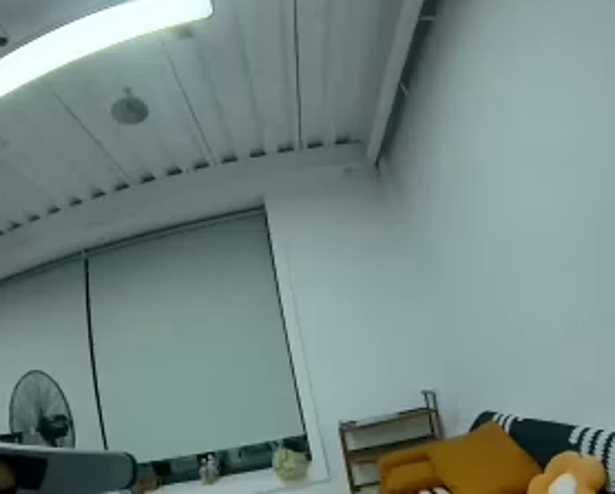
- The spot at x=169, y=426 to the pillows located at x=485, y=468, how far?
- Taking depth into account, the spot at x=169, y=426 and the pillows located at x=485, y=468 are 8.1 feet apart.
